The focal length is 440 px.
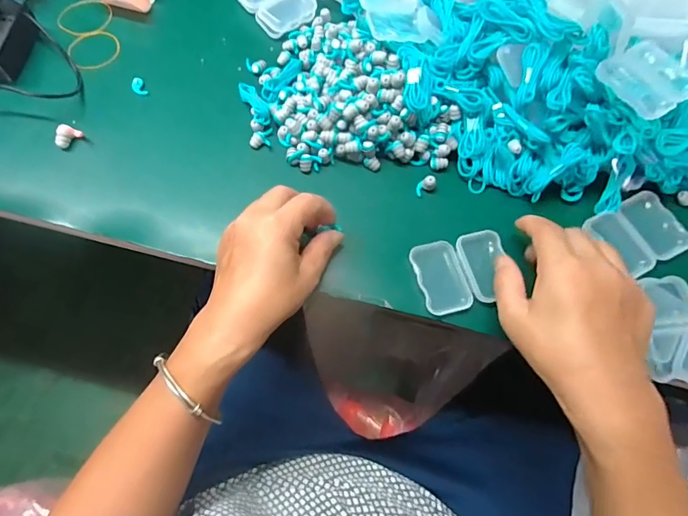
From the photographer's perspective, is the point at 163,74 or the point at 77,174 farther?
the point at 163,74

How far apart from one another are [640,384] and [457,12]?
31.6 centimetres

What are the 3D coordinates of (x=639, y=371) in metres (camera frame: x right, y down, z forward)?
(0.169, 0.064, 0.276)

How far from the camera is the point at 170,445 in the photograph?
0.274 metres

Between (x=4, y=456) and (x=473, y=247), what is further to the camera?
(x=4, y=456)

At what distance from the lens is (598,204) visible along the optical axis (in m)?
0.390

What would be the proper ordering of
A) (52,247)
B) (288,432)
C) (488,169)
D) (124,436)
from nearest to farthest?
1. (124,436)
2. (488,169)
3. (288,432)
4. (52,247)

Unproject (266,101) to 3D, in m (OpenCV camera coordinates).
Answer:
(-0.070, -0.142, 0.378)

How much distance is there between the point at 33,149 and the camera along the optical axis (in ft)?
1.140

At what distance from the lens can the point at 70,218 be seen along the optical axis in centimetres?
32.9

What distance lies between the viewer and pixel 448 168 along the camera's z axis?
389mm

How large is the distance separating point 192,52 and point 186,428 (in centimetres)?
33.2

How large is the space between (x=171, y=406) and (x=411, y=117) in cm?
28.6

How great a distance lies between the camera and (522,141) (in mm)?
372

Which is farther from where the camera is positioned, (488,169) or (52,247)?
(52,247)

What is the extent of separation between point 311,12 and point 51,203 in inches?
11.86

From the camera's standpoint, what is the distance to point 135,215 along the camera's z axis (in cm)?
34.4

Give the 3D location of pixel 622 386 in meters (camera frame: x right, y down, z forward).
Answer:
(0.156, 0.071, 0.271)

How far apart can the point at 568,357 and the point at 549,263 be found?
0.192 feet

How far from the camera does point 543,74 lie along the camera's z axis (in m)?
0.350

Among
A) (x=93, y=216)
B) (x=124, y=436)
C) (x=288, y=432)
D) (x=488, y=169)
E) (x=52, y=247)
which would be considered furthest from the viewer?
(x=52, y=247)

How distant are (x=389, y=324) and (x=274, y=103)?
1.124 feet

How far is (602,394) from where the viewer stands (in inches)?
10.67
